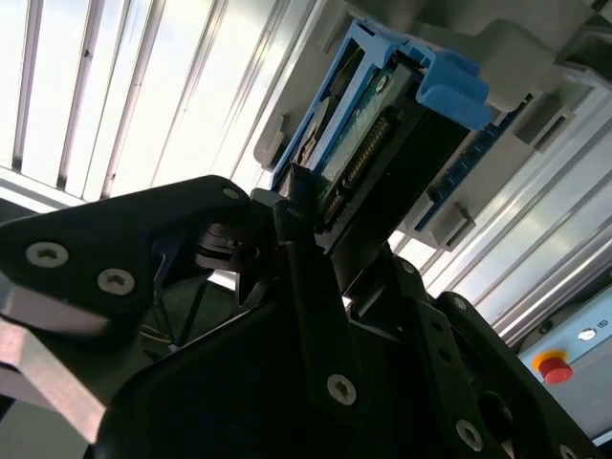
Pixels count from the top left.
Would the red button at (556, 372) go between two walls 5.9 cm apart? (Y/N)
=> Y
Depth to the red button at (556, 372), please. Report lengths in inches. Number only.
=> 15.5
